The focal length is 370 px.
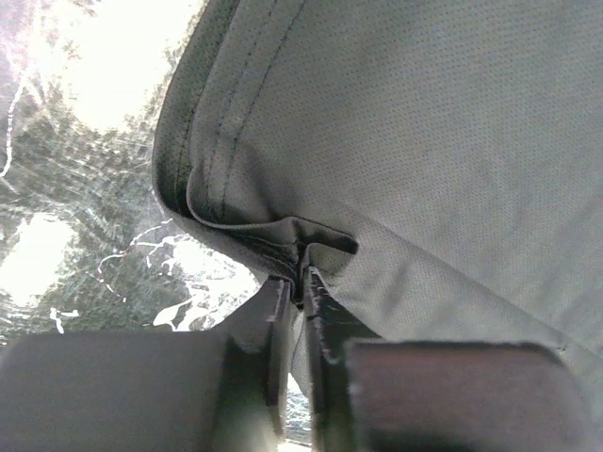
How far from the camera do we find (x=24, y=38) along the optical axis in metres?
0.095

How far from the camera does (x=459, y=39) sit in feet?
0.366

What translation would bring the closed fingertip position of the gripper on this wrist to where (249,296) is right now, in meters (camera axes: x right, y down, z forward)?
(-0.022, 0.010, 0.015)

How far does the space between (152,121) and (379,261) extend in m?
0.105

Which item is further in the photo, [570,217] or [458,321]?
[458,321]

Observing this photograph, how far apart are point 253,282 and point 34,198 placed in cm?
8.5

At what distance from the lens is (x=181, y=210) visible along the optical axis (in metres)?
0.129

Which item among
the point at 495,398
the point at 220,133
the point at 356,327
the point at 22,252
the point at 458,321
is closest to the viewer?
the point at 495,398

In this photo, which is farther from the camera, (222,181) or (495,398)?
(222,181)

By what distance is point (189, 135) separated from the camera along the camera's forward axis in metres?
0.115

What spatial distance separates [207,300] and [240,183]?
0.063 m

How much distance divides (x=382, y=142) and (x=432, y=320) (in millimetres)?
108

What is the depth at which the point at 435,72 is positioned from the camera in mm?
117

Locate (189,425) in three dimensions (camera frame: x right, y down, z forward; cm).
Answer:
(-1.4, 2.4, 4.4)

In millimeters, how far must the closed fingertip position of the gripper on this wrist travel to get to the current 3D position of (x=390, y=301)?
55

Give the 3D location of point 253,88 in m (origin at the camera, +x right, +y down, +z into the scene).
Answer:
(-0.015, -0.043, 0.112)

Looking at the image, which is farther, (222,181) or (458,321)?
(458,321)

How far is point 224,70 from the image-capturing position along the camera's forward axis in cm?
10.6

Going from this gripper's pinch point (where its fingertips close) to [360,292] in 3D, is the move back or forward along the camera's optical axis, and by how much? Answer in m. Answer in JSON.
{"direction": "forward", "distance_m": 0.022}

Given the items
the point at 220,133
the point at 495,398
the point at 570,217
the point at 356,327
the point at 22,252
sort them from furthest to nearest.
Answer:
the point at 570,217, the point at 22,252, the point at 220,133, the point at 356,327, the point at 495,398

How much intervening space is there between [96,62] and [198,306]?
0.340 feet

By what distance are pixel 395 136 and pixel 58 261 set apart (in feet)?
0.444

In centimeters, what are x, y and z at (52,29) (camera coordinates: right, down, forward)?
(-6.5, -5.2, 9.5)

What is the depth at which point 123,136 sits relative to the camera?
0.372ft

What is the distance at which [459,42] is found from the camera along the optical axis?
0.112 meters

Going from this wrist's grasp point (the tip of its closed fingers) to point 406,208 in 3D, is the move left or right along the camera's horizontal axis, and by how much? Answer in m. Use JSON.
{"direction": "right", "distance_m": 0.043}

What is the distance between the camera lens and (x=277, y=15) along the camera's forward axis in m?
0.100
